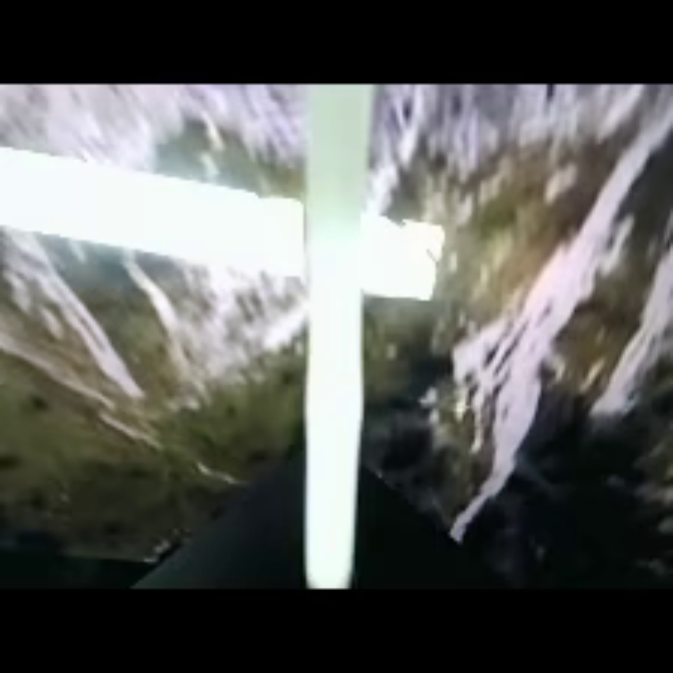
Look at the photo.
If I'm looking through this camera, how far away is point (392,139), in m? Maybe 0.199 meters.
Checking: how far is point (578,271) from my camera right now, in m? The camera is 0.207 meters from point (578,271).
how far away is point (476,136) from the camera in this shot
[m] Roughly 0.198 meters.
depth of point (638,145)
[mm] Looks like 198 millimeters.
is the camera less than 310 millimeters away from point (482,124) yes
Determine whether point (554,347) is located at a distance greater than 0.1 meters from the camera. yes
